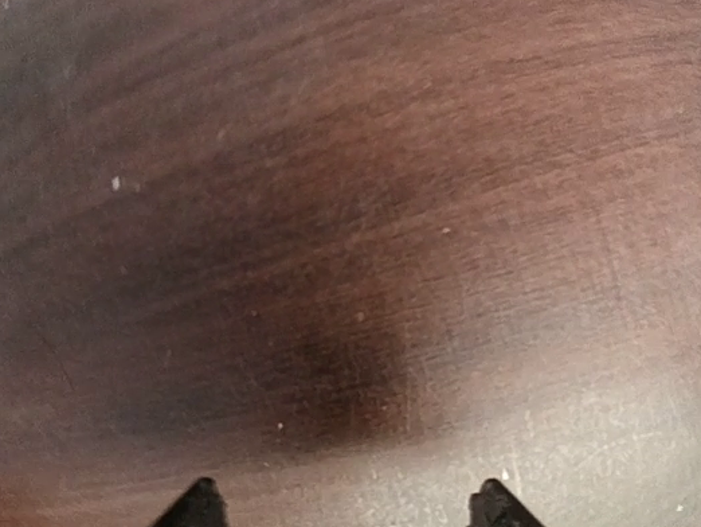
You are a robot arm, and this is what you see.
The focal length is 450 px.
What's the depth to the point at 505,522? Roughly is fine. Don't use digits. Three inches
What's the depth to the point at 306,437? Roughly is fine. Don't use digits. Five inches
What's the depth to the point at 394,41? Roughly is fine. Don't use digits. Five inches
